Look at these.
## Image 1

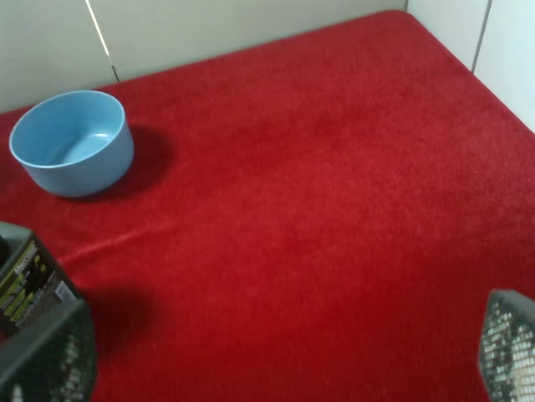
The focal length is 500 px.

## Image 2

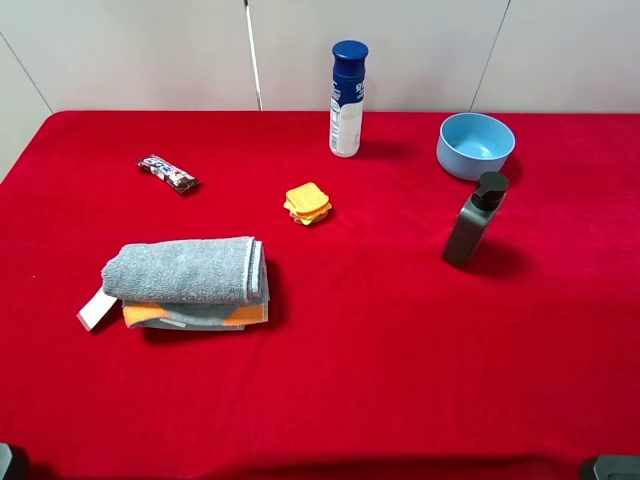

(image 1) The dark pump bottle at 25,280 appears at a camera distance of 35.8 cm.
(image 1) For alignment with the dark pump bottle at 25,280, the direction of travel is left.
